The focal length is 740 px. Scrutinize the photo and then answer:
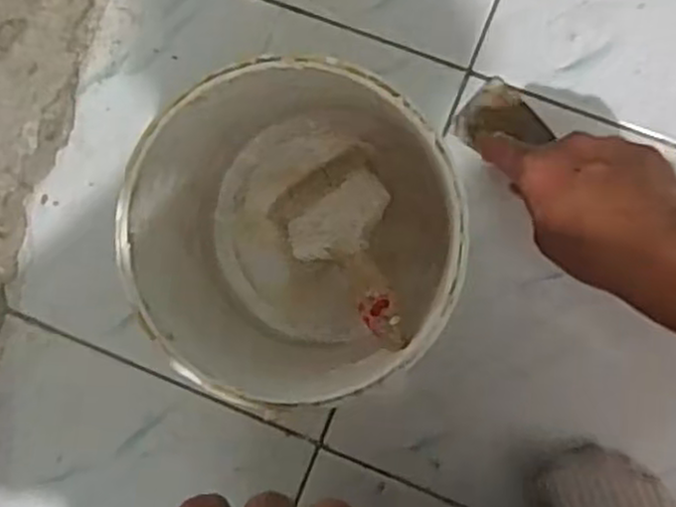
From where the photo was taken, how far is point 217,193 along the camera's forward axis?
54.3 centimetres

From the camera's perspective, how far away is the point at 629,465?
533 mm

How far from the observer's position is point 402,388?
0.57m

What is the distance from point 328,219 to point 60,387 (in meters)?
0.27

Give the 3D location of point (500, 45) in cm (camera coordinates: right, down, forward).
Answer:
(11.5, -14.8, 53.8)

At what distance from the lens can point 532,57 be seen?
1.758 feet

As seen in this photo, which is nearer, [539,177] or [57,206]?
[539,177]

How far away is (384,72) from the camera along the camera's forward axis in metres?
0.55

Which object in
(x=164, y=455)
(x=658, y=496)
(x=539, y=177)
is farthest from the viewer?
(x=164, y=455)

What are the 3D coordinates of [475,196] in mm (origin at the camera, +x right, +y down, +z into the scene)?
(102, -42, 559)

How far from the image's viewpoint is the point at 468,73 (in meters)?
0.54

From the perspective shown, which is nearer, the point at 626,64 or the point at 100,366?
the point at 626,64

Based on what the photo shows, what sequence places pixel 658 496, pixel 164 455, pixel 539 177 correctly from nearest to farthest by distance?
pixel 539 177 < pixel 658 496 < pixel 164 455

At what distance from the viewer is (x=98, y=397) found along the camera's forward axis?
59.4cm

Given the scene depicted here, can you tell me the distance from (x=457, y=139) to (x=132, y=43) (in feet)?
0.84

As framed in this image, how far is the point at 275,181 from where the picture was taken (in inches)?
21.97

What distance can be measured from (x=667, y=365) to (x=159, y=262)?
0.36 meters

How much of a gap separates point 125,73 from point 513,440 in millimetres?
404

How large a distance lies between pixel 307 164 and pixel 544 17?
197 millimetres

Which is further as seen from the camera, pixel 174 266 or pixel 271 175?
pixel 271 175

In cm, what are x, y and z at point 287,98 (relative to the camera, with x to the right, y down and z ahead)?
(-3.7, -11.3, 54.5)

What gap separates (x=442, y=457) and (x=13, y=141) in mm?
412

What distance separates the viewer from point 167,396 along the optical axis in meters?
0.59
